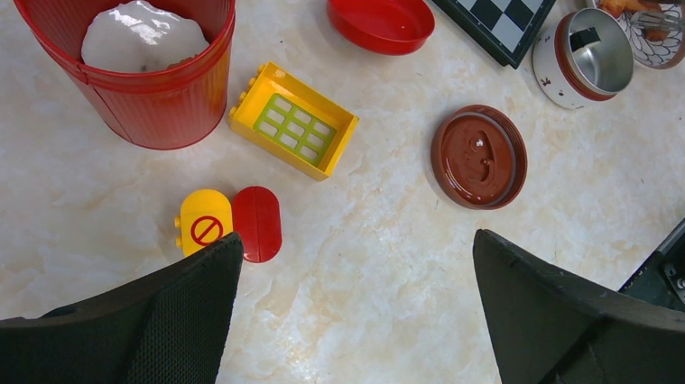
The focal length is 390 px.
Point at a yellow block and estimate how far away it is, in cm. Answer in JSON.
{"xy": [293, 120], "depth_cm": 37.5}
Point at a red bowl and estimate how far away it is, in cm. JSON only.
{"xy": [378, 11], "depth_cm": 41.6}
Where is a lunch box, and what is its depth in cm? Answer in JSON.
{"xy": [590, 57], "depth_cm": 50.7}
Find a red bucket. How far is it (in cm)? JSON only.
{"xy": [143, 54], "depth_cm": 29.5}
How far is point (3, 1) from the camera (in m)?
0.306
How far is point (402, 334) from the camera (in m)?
0.383
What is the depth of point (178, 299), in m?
0.094
